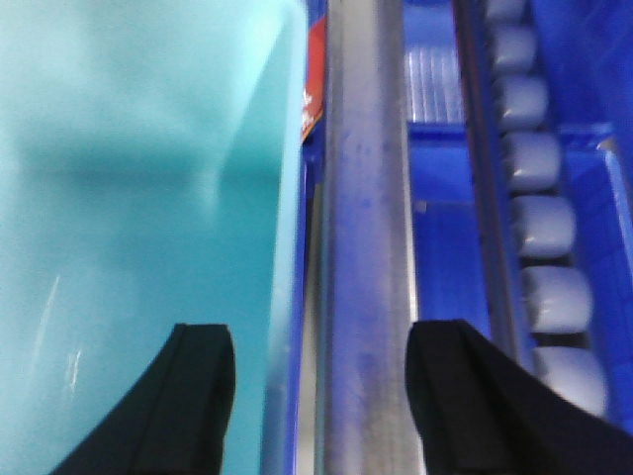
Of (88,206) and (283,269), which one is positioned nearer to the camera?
(283,269)

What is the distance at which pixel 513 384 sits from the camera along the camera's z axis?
0.287 feet

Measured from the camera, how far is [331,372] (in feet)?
0.617

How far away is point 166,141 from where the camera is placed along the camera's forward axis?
0.212m

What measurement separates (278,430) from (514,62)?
0.244 metres

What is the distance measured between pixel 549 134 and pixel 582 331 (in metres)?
0.101

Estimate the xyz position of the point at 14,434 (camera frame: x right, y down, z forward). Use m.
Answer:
(-0.124, 0.087, 0.201)

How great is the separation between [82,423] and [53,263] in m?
0.069

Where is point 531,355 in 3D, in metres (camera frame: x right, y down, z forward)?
(0.096, 0.060, 0.219)

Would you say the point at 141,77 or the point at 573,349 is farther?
the point at 573,349

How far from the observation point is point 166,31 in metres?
0.167

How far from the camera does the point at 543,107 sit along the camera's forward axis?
0.264 metres

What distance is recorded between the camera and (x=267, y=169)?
0.726 feet

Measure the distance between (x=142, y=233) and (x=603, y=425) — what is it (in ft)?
0.618

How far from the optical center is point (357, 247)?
0.206m

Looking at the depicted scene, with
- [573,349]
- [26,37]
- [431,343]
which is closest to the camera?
[431,343]

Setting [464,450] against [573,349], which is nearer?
[464,450]

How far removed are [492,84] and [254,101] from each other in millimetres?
158

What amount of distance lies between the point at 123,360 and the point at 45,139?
0.101 meters

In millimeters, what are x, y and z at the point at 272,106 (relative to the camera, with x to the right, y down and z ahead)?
(-17, -45, 191)

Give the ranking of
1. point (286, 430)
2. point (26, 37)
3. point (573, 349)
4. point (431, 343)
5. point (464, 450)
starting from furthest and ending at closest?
point (573, 349)
point (26, 37)
point (286, 430)
point (431, 343)
point (464, 450)

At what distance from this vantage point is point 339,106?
0.767 feet

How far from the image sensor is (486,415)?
0.289 ft
